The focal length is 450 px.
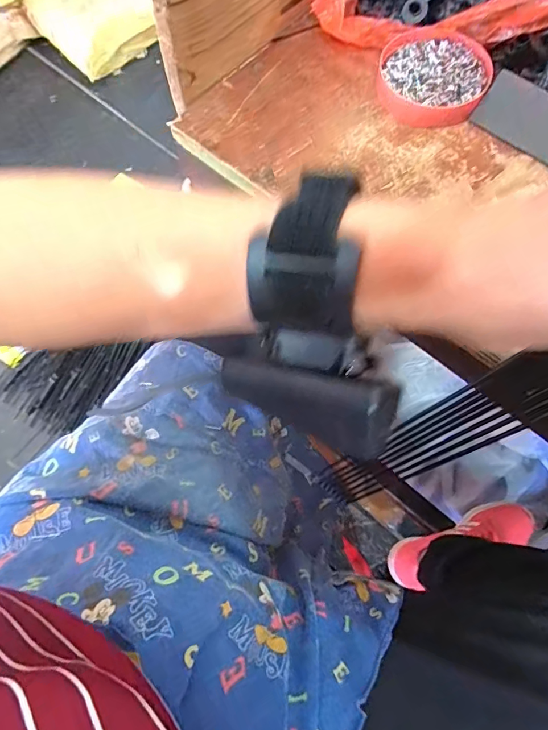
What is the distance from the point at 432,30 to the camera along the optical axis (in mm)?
344

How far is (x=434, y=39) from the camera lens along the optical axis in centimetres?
34.5

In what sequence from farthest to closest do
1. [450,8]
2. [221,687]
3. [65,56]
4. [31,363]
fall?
[65,56] → [31,363] → [450,8] → [221,687]

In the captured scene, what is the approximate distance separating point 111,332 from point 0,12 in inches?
71.39

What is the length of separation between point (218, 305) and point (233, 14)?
10.93 inches

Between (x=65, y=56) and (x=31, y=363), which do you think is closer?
(x=31, y=363)

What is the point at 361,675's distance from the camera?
323mm

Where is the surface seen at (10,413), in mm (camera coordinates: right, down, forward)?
(-607, 112, 1049)

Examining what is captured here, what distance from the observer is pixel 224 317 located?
16.6 cm

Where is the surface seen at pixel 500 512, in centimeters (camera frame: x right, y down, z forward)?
(38.3, 25.0, 76.6)

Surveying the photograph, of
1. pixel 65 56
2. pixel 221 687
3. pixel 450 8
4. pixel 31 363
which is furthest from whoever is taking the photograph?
pixel 65 56

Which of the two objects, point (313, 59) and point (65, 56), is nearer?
point (313, 59)

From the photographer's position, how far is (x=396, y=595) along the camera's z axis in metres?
0.38

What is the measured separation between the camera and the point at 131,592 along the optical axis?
27.1 cm

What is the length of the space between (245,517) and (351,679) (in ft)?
0.46

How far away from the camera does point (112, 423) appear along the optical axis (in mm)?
378

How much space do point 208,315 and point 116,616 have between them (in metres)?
0.19

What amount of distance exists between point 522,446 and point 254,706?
75.0cm

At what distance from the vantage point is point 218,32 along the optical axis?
31.9 cm

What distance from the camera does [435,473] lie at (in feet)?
2.96

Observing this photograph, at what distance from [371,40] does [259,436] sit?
0.33 m

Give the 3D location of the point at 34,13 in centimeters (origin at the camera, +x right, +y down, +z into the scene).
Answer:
(-75.4, -110.6, 142.6)

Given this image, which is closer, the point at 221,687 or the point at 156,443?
the point at 221,687
